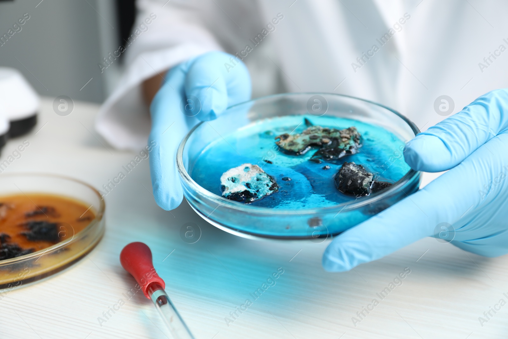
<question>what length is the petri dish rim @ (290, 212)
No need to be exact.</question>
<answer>3 inches.</answer>
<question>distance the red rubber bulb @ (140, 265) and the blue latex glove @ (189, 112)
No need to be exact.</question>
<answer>4 inches.</answer>
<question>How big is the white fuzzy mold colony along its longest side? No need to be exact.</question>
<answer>1 inch.</answer>
